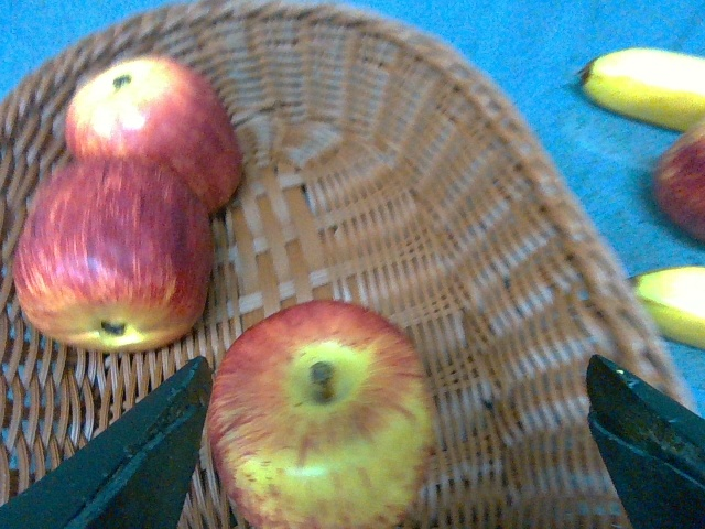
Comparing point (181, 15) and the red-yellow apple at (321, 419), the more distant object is point (181, 15).
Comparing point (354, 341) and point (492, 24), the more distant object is point (492, 24).
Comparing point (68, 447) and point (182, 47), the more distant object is point (182, 47).
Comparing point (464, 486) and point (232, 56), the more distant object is point (232, 56).
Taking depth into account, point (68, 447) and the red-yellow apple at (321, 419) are 0.114m apart.
